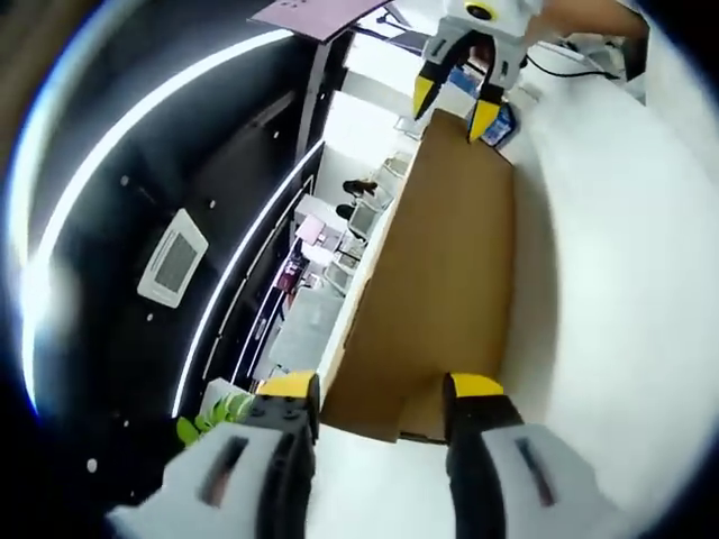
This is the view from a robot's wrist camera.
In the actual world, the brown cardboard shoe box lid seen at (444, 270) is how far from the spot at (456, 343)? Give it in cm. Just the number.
4.7

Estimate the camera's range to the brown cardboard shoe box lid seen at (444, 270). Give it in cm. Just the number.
14.7

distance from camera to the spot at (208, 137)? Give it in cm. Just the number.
176.9

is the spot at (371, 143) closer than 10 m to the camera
Yes

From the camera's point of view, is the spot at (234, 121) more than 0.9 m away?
Yes

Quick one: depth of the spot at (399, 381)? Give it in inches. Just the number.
4.5

